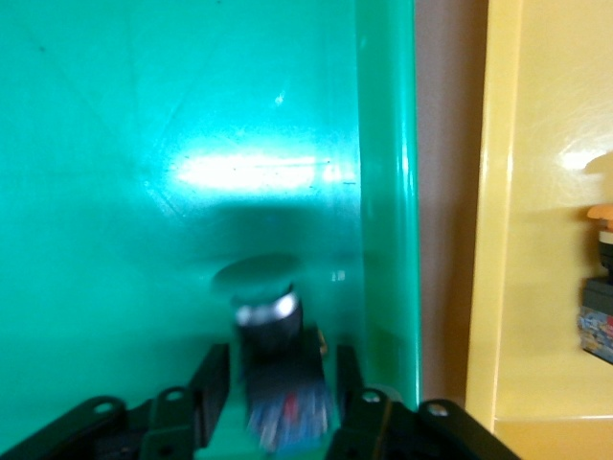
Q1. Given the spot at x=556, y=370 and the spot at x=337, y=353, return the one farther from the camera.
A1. The spot at x=556, y=370.

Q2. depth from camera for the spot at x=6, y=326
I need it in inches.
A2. 7.0 in.

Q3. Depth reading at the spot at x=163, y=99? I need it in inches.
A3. 6.8 in.

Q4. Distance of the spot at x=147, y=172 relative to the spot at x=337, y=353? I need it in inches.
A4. 4.7 in.

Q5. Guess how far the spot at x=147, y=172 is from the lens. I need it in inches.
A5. 6.9 in.

